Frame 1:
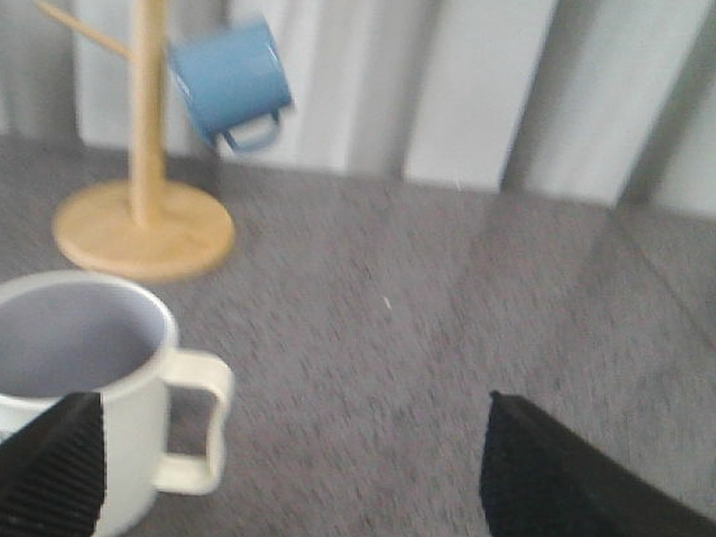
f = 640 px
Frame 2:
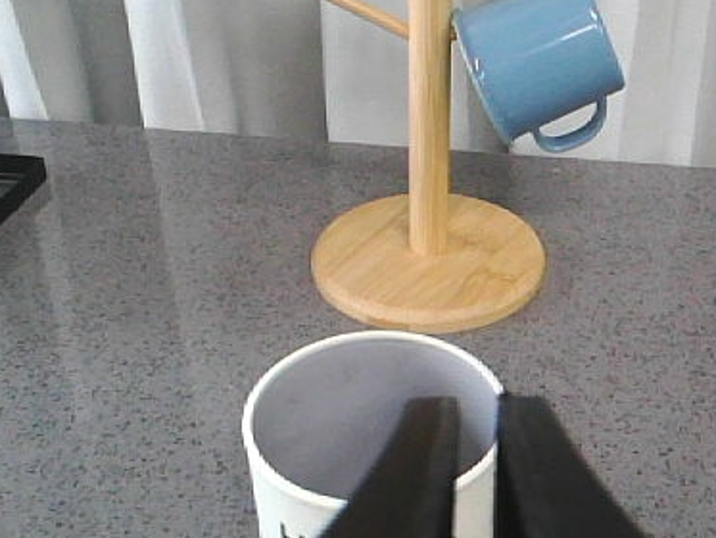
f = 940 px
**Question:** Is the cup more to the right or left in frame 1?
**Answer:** left

